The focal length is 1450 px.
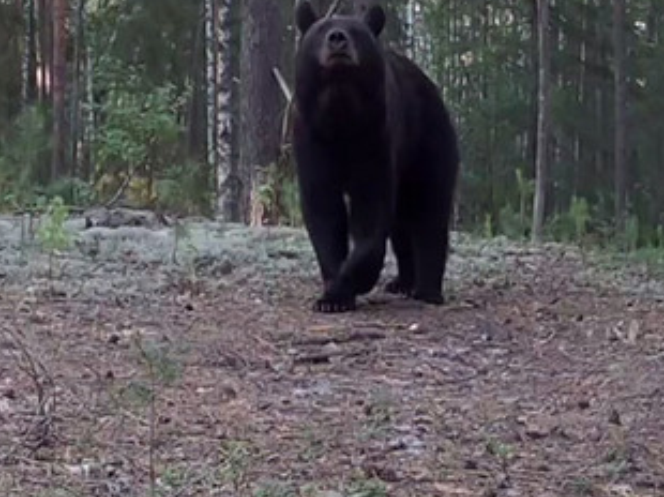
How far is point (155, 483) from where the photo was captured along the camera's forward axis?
15.8 feet

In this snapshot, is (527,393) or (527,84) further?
(527,84)

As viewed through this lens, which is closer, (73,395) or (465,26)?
(73,395)

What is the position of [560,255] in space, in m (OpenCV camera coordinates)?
(1.79, 0.06, 11.40)

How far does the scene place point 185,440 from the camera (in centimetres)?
540

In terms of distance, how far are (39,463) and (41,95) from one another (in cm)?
2992

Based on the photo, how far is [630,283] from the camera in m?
9.84

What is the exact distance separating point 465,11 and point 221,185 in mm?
21327

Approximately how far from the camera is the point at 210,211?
17849 mm

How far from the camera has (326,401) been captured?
6266mm

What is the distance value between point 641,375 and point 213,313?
2.44 meters

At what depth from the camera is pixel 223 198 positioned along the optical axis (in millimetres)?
14454

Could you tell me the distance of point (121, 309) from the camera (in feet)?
26.0

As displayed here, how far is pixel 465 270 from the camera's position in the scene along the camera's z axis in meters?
10.3

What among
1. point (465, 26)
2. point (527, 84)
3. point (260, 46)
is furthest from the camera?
point (465, 26)

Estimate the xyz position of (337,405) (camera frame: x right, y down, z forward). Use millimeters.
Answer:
(22, 670, 6204)

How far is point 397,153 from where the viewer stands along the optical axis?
8815 millimetres

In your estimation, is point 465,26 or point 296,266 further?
point 465,26

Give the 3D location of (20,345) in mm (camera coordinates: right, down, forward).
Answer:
(-1367, 427, 6353)

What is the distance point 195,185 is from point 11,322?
46.4 ft

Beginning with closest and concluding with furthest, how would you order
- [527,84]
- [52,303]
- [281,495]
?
[281,495], [52,303], [527,84]

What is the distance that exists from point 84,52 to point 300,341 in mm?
34279

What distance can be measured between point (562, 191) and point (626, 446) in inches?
1291
